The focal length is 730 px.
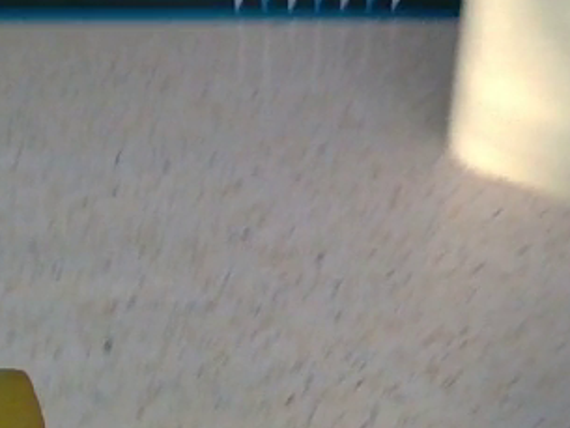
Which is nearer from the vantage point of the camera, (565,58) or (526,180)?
(565,58)

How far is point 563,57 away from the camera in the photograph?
0.303 meters

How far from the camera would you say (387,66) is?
442 millimetres

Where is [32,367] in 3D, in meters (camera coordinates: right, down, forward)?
(-0.095, 0.058, 0.301)

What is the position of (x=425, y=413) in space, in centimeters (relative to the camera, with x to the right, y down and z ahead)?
(5.4, 7.6, 28.0)

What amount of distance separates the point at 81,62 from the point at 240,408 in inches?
9.90

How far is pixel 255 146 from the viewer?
1.280 ft

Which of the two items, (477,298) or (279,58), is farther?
(279,58)

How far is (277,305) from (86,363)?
0.077 metres

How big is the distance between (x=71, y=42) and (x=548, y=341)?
0.332m

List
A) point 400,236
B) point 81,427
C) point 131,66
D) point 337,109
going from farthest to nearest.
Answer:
1. point 131,66
2. point 337,109
3. point 400,236
4. point 81,427

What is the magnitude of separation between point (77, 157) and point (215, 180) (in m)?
0.072

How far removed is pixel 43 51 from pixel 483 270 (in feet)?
0.969

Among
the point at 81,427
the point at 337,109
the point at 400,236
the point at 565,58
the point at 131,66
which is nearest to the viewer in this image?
the point at 81,427

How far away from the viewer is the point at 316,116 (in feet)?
1.338

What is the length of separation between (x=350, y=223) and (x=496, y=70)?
0.100 meters

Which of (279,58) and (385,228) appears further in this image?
(279,58)

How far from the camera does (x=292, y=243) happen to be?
342 millimetres

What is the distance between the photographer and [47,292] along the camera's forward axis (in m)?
0.326

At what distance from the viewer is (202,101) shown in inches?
16.48

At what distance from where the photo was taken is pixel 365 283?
324 mm

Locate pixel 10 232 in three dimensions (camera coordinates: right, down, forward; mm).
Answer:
(-123, 7, 351)

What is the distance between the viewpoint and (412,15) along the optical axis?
1.689 ft
